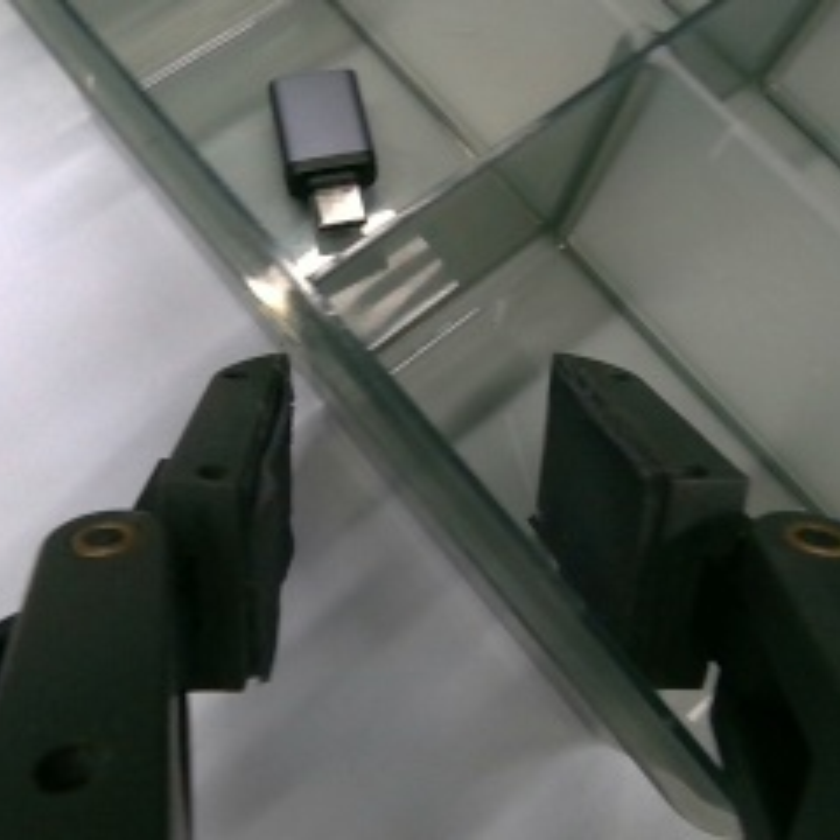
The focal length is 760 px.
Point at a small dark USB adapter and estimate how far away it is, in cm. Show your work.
Position in the image: (327, 148)
Endpoints: (312, 71), (341, 226)
Apparent span = sqrt((341 - 312)^2 + (226 - 71)^2) = 158 px
Physical span: about 2.6 cm
Distance = focal length * physical span / apparent span = 760 * 2.6 / 158 = 12.5 cm
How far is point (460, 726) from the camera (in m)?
0.102
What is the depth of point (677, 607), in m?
0.063
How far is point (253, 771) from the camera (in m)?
0.099
